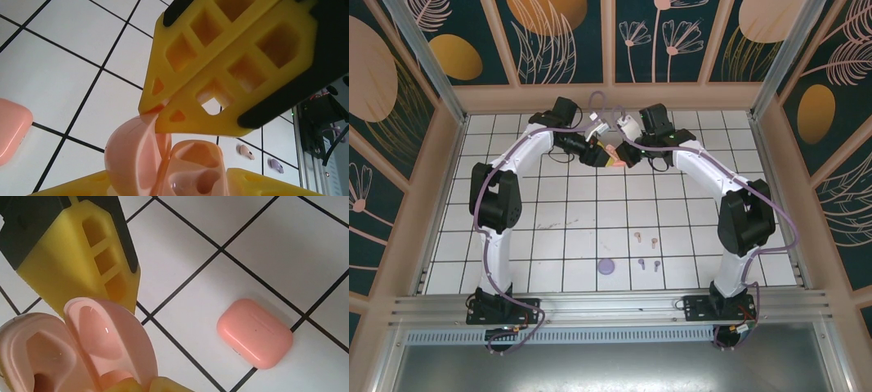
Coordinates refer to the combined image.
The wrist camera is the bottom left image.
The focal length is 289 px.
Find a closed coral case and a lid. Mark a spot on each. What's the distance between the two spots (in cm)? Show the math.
Closed coral case: pixel (255, 333), depth ≈ 24.1 cm
Lid: pixel (115, 334), depth ≈ 8.3 cm
Gap across the image ≈ 10.6 cm
Depth gap = 24.1 − 8.3 = 15.8 cm
Straight-line distance = √(gap across the image² + depth gap²) = √(10.6² + 15.8²) = 19.0 cm
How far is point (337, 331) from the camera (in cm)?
24.8
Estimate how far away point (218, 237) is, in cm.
29.9
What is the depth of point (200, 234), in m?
0.304
